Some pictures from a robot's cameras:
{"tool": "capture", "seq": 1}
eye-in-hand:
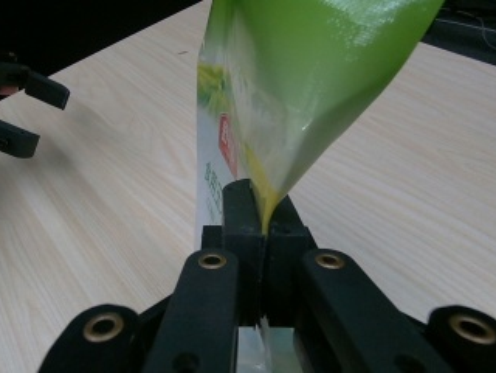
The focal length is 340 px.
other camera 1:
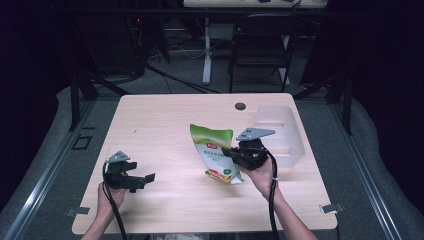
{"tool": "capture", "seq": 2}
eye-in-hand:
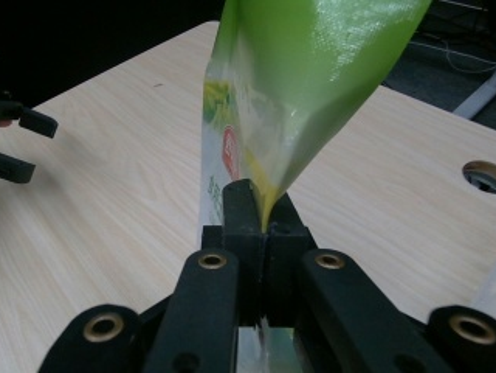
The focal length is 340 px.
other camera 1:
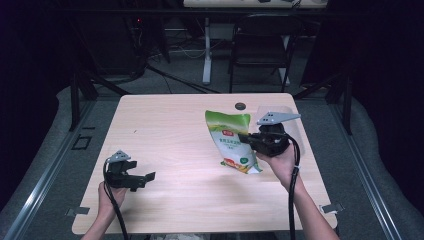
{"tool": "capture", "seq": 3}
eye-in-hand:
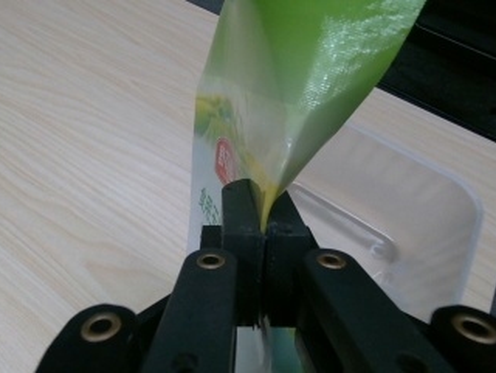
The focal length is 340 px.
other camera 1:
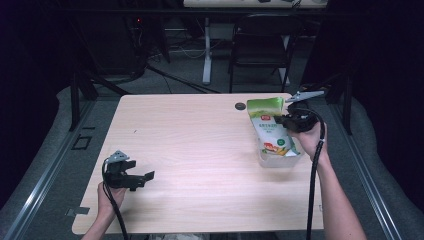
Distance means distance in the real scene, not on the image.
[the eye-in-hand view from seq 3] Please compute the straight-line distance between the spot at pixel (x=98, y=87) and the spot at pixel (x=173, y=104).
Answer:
9.1 cm
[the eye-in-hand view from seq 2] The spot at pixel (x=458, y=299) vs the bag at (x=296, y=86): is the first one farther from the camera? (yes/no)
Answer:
yes
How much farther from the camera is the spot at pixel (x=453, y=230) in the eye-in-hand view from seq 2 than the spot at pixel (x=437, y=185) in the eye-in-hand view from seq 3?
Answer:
9.4 cm
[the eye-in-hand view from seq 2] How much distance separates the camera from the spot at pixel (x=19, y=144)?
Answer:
44.8 cm
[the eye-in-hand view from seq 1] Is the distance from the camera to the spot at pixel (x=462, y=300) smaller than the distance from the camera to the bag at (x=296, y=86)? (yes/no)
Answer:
no
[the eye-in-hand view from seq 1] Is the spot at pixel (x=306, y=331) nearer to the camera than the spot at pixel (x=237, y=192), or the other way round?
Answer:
the spot at pixel (x=306, y=331)
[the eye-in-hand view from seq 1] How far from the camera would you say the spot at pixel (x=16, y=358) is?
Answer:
23.0 cm
